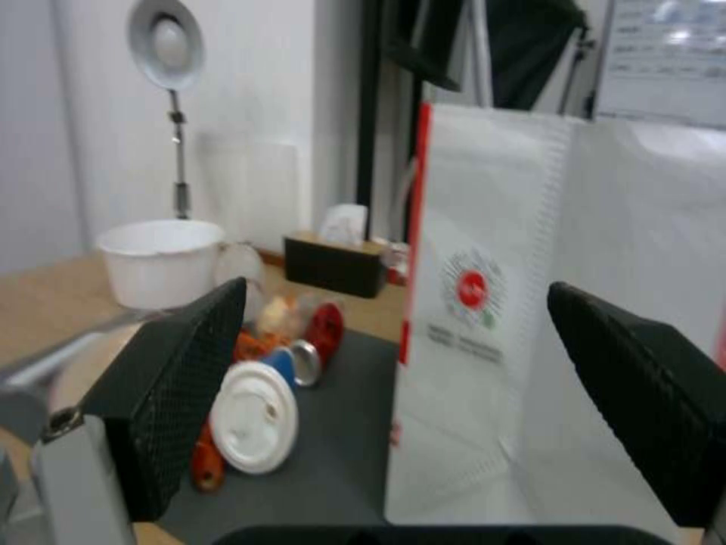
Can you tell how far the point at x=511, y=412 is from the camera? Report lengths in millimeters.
The depth of the point at x=511, y=412 is 258 mm.
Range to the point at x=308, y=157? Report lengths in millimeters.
From where the picture was taken, the point at x=308, y=157 is about 876 mm away.
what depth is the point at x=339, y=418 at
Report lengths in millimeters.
Relative to the camera, the point at x=339, y=418 sits at a depth of 451 mm.
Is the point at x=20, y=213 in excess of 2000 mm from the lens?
No
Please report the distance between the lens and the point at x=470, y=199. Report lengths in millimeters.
The depth at the point at x=470, y=199 is 253 mm.
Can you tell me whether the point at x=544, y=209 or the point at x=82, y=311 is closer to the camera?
Comparing the point at x=544, y=209 and the point at x=82, y=311, the smaller distance from the camera belongs to the point at x=544, y=209.
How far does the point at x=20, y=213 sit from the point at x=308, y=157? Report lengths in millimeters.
The real-world distance between the point at x=308, y=157 and the point at x=20, y=213 is approximately 866 mm.
